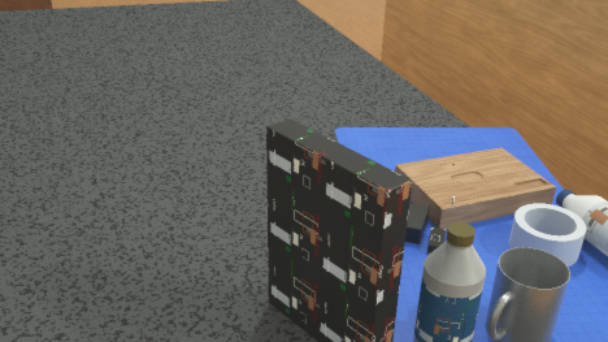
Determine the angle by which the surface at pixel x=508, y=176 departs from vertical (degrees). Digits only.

90

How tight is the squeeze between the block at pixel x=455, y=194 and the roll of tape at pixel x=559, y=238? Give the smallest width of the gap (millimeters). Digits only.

47

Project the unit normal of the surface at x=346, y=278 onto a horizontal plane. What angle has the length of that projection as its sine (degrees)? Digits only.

90

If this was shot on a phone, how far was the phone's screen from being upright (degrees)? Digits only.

28

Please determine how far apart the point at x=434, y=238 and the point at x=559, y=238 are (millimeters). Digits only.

175

